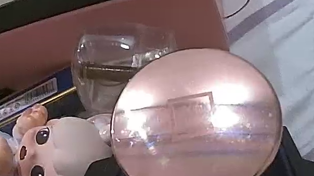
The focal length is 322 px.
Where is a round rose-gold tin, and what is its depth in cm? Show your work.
Position in the image: (198, 129)
Edges: (110, 132), (281, 120)
Size in pixels = √((281 - 110)² + (132 - 120)²) = 171 px
Actual size ≈ 4.8 cm
Distance from the camera = focal length · actual size / size in pixels = 322 · 4.8 / 171 = 9.0 cm
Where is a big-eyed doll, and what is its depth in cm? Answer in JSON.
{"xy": [39, 156], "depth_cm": 10.1}
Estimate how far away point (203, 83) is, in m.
0.091
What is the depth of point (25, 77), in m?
0.149
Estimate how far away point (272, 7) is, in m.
0.153
